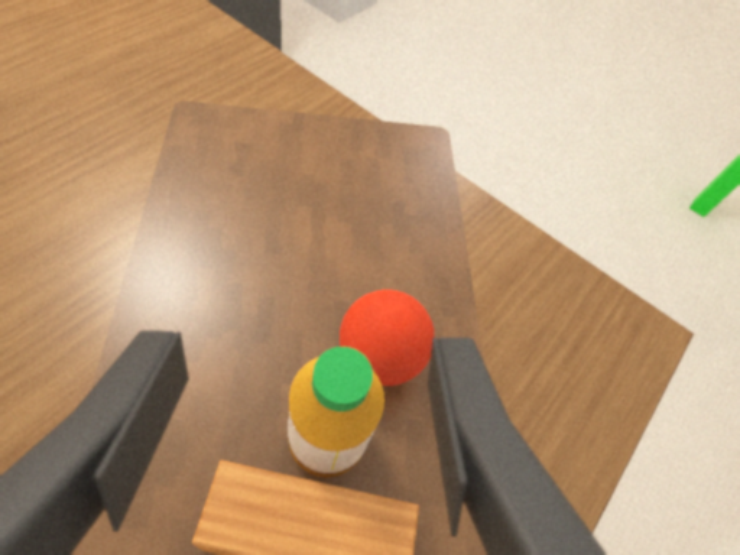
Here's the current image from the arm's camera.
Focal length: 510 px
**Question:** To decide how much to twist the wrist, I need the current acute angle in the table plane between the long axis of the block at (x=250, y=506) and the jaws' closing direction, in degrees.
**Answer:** 10 degrees

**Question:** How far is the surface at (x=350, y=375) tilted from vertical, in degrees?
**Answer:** 90 degrees

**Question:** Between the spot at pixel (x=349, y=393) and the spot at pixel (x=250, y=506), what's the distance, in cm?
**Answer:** 9cm

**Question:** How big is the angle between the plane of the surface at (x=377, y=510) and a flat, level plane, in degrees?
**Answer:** 0 degrees

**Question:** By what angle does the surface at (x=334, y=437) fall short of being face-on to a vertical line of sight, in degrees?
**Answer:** 59 degrees

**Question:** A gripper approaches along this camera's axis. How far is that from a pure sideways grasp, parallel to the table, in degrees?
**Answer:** 56 degrees

